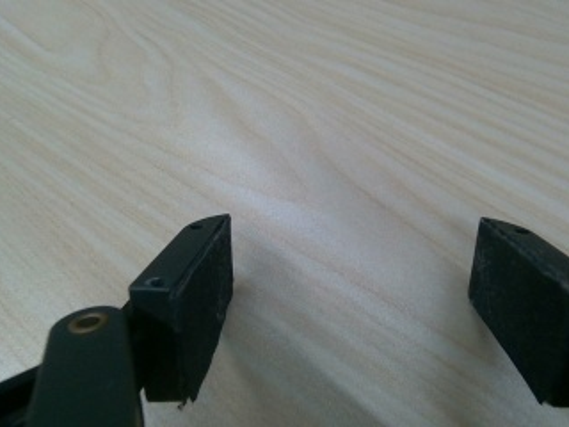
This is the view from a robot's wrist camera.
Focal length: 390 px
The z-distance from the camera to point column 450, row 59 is 6 inches.
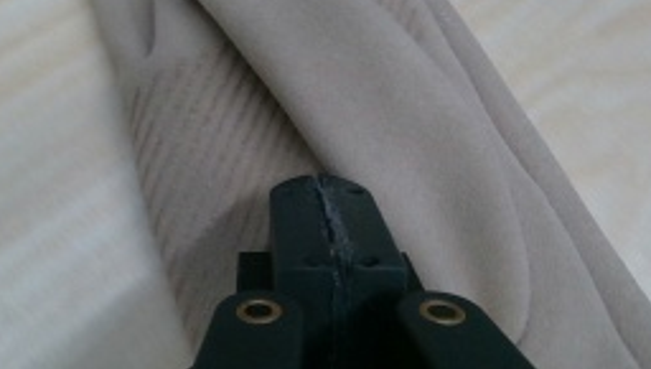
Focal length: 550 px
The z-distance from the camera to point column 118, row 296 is 4 inches.
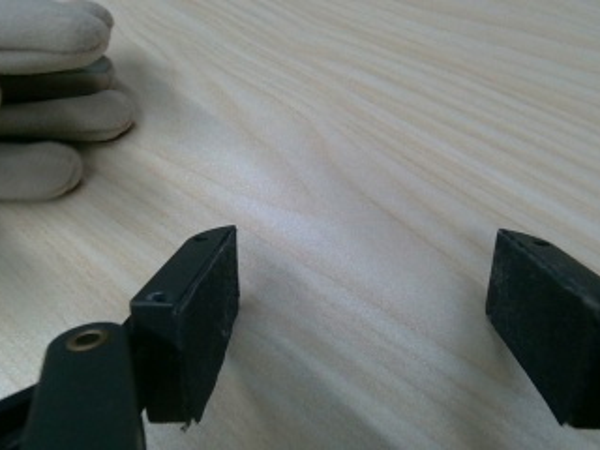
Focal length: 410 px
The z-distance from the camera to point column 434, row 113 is 6 inches.
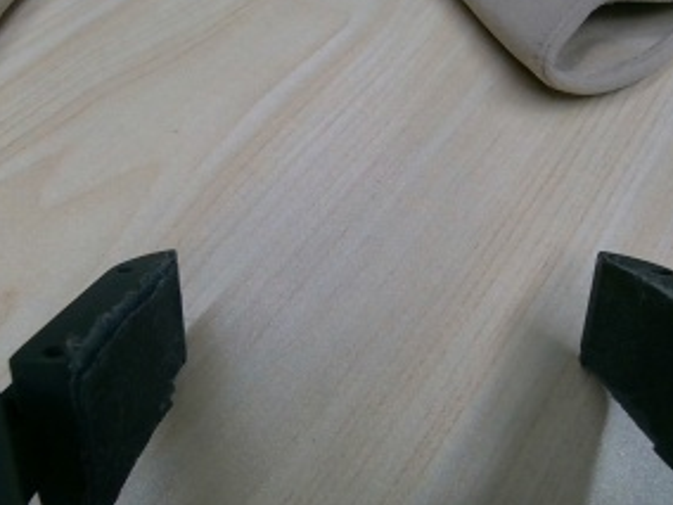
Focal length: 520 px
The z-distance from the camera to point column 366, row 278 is 4 inches.
